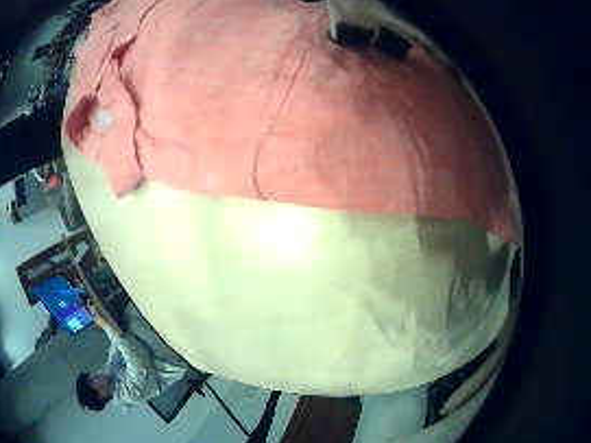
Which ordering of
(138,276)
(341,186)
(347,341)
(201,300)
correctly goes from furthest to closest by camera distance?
1. (138,276)
2. (201,300)
3. (347,341)
4. (341,186)

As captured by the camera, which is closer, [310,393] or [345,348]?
[345,348]

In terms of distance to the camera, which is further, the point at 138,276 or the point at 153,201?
the point at 138,276

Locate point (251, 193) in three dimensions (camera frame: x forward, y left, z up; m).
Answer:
(0.081, 0.021, 0.015)

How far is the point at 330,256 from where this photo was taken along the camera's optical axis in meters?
0.089

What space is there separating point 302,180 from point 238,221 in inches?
1.74

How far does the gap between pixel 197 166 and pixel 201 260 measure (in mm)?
72

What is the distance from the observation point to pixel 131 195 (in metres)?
0.107

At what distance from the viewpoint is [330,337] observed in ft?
0.343

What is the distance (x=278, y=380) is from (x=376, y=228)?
20.1cm

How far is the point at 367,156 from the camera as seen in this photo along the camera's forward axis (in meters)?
0.067

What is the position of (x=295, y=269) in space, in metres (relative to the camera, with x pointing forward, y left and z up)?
(0.095, -0.001, -0.028)

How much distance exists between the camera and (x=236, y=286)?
11.0 cm

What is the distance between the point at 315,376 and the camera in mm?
124

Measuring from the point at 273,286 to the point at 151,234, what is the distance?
0.424ft

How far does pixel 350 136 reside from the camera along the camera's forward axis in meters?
0.067

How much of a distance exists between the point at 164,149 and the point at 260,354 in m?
0.202

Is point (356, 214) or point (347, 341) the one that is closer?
point (356, 214)

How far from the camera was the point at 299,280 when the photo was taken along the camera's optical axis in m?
0.097

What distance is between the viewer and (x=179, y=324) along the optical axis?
0.161 m

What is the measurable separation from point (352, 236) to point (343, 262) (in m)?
0.015

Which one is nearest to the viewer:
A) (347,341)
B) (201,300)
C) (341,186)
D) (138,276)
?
(341,186)

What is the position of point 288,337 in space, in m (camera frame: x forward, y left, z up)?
(0.114, -0.001, -0.091)
